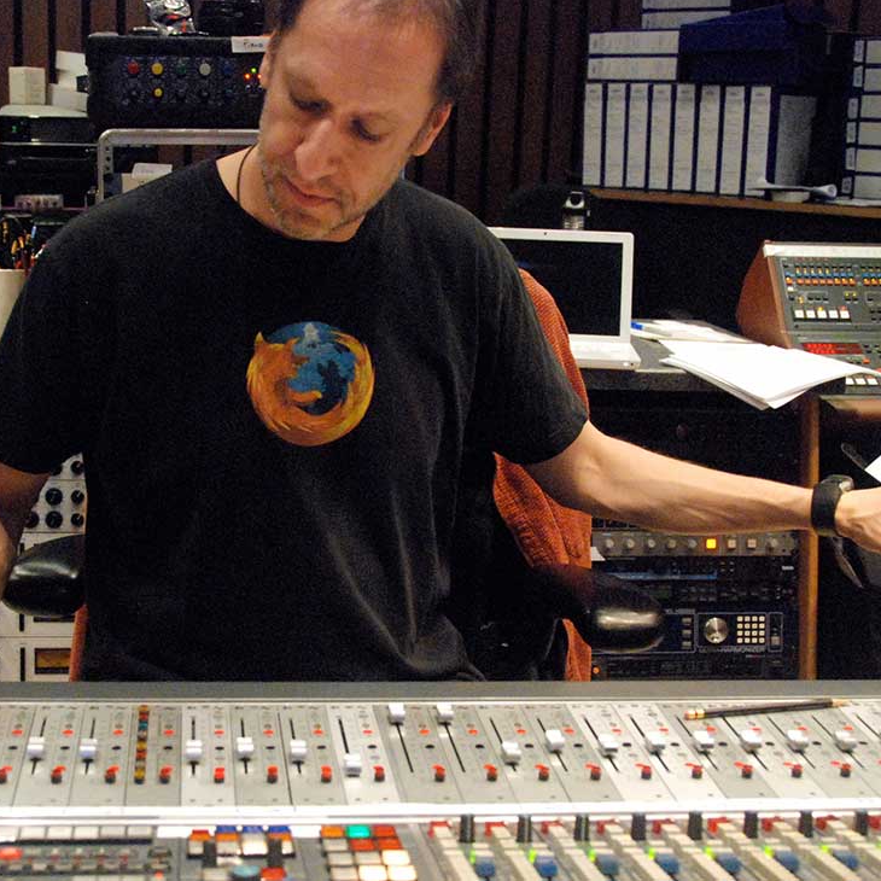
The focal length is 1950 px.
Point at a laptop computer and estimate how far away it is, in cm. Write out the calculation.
Location: (584, 286)
Edges: (546, 229), (636, 365)
Size in pixels = √((636 - 546)² + (365 - 229)²) = 163 px
Actual size ≈ 25.2 cm
Distance = focal length · actual size / size in pixels = 1950 · 25.2 / 163 = 301.5 cm
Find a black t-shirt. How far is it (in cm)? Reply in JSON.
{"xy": [270, 427], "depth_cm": 200.2}
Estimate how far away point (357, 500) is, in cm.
204.2
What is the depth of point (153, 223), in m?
2.050
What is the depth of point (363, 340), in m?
2.047
